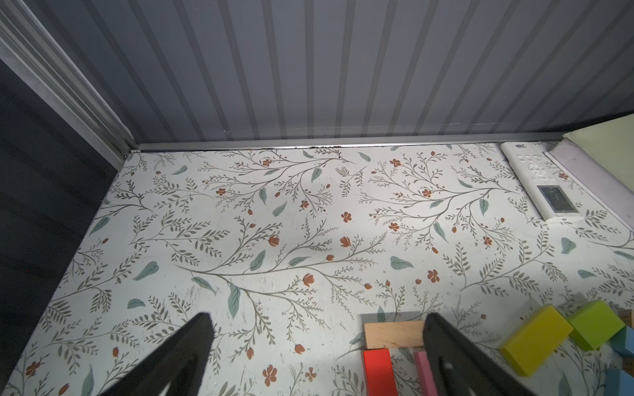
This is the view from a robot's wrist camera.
To slide the plain tan block at [395, 334] toward the yellow block at [527, 348], which way do I push it, left or right, from the camera's view? Answer: Right
Wiping the photo from its right edge toward its left edge, which gets reached sooner, the red block at [379, 373] or the yellow block at [527, 348]? Answer: The yellow block
From the camera's view, which side of the gripper, right or left, is opposite the side the red block at [379, 373] is on? Answer: Left
